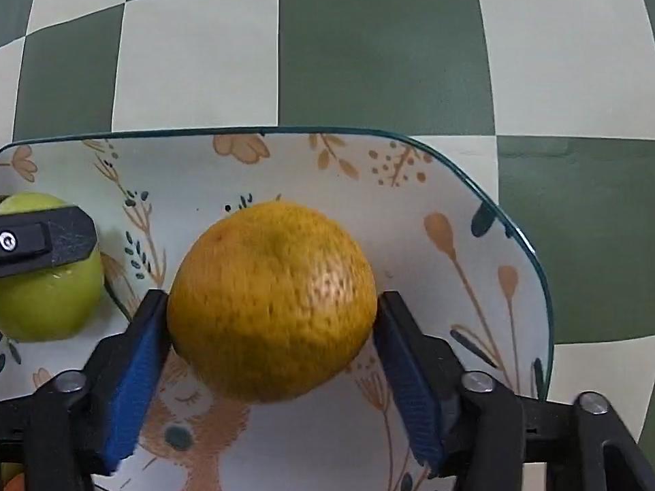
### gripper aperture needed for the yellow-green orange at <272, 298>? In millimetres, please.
I'd estimate 50 millimetres.

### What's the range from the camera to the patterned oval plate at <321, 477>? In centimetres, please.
It's roughly 13.2 centimetres from the lens.

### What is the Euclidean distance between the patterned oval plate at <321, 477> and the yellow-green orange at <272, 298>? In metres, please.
About 0.098 metres, straight-line.

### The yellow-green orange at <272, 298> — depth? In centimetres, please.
It's roughly 8.7 centimetres from the lens.

